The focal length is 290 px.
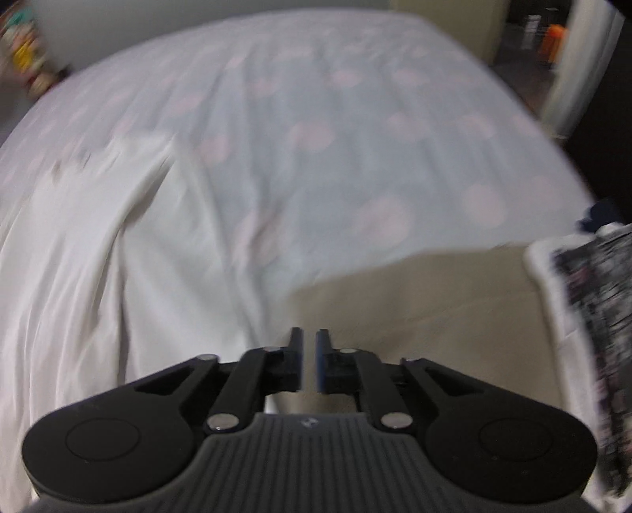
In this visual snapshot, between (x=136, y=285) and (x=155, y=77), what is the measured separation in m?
0.566

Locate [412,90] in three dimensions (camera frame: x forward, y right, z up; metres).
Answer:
(0.450, 0.184, 0.323)

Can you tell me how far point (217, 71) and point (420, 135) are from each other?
447 mm

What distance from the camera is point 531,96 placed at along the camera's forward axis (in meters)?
1.351

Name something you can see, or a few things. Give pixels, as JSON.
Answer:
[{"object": "beige fleece", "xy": [415, 300]}]

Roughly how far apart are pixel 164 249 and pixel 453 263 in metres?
0.293

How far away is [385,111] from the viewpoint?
0.417 meters

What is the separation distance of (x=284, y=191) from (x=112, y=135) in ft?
1.291

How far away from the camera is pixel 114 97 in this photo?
518mm

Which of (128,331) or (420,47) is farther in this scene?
(420,47)

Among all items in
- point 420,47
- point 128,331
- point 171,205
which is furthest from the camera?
point 420,47

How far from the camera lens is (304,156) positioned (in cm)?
37.3

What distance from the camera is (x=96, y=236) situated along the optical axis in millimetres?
323

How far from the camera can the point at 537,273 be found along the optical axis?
20.0 cm

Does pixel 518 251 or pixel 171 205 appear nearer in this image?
pixel 518 251

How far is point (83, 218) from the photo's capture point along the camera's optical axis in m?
0.341

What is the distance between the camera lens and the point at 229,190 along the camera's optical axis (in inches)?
13.67

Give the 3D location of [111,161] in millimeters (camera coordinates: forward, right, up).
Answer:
(393, -336, 177)
